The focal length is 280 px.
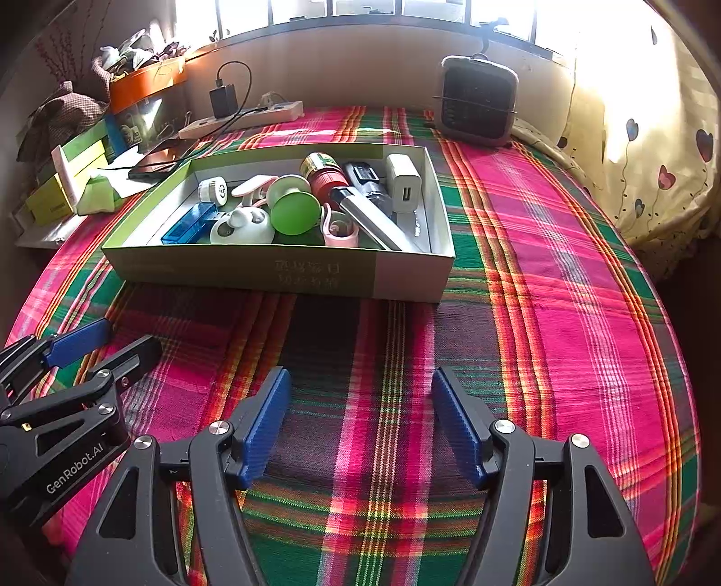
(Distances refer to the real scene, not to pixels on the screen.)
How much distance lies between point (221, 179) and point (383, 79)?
1.445 ft

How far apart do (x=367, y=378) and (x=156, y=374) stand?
0.12 m

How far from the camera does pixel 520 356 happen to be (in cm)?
12.7

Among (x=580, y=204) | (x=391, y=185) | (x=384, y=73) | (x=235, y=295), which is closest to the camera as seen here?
(x=235, y=295)

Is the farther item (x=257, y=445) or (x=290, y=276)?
(x=290, y=276)

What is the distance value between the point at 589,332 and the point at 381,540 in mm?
168

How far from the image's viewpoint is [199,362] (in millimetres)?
127

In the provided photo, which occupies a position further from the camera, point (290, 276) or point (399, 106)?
point (399, 106)

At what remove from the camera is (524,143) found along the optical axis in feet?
1.22

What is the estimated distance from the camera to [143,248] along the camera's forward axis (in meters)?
0.13

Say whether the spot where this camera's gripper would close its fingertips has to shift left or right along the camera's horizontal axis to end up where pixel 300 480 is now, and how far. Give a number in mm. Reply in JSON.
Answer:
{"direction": "left", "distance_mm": 25}

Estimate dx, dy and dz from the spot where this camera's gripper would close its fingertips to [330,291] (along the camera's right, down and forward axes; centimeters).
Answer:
(-1.6, -4.2, 1.8)

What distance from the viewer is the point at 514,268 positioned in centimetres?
16.6

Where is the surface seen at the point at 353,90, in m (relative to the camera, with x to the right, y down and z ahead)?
(-0.012, -0.438, 0.450)

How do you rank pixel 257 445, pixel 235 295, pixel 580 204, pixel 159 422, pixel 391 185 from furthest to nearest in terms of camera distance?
pixel 580 204 → pixel 391 185 → pixel 235 295 → pixel 159 422 → pixel 257 445

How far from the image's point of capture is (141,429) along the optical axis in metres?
0.10

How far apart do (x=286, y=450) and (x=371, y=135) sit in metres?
0.36

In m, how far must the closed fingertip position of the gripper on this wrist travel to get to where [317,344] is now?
0.03

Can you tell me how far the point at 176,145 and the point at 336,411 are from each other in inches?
19.19

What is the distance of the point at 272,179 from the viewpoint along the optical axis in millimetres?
201

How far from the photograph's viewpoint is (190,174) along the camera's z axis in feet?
0.75

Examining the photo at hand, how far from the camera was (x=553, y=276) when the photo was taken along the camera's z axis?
0.16m

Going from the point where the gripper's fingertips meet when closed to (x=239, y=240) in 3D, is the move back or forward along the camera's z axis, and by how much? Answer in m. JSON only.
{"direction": "forward", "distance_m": 0.030}

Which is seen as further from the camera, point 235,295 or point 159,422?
point 235,295

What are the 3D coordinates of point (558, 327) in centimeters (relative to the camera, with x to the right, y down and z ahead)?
(12.1, 1.5, 13.7)

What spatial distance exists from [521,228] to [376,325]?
15.5 cm

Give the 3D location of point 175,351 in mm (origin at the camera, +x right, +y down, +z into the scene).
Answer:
(-103, 27, 130)
